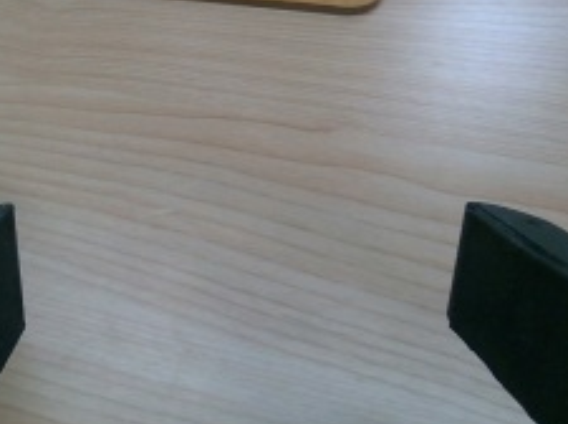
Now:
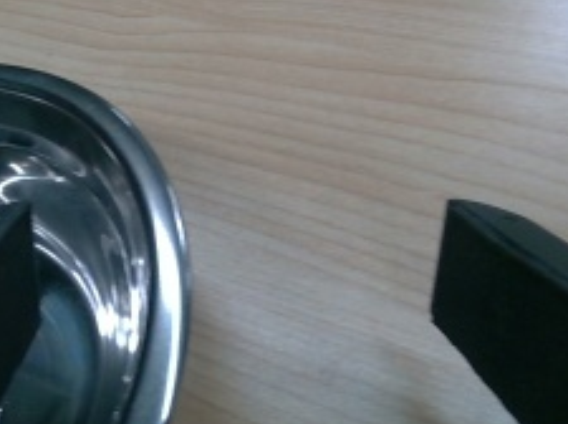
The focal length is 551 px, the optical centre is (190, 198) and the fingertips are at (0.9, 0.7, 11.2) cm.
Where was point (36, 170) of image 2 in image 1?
out of view
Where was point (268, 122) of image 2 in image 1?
[51, 159]
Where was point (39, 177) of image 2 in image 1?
out of view
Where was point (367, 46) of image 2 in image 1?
[139, 92]
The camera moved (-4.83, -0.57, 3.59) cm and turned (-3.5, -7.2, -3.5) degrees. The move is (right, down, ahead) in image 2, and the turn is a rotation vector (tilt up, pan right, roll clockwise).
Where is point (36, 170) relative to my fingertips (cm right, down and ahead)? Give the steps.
Match in image 1: out of view, so can't triangulate
Depth by eye: about 13.3 cm
Right of the camera = (x - centre x) * depth / focal length = (36 - 190) * 13.3 / 551 = -3.7 cm
Down from the camera = (y - centre y) * depth / focal length = (170 - 198) * 13.3 / 551 = -0.7 cm
From the fingertips = (right, down, depth) - fingertips = (-3.7, -0.7, 13.3) - (0.9, 0.7, 11.2) = (-4.6, -1.4, 2.1) cm
Is that point where the fingertips would close? no
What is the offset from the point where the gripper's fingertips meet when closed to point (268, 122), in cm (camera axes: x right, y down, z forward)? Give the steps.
Match in image 1: (51, 159)
Lens distortion: small
With the camera's turn undone = (51, 159) rotated by (3.5, 7.2, 3.5) degrees = (126, 120)
Disparity in x = 126 - 268 = -142 px
Pixels from centre = 126 - 190 = -64 px
Depth = (focal length * move right - pixels from centre * move ahead) / disparity = (551 * (-4.83) - (-64) * 3.59) / (-142) = (-2661.33 - (-229.76)) / (-142) = -2431.57 / (-142) = 17.1 cm
Right of the camera = (x - centre x) * depth / focal length = (268 - 190) * 17.1 / 551 = 2.4 cm
Down from the camera = (y - centre y) * depth / focal length = (122 - 198) * 17.1 / 551 = -2.4 cm
From the fingertips = (right, down, depth) - fingertips = (2.4, -2.4, 17.1) - (0.9, 0.7, 11.2) = (1.5, -3.1, 5.9) cm
Is that point where the fingertips would close? no
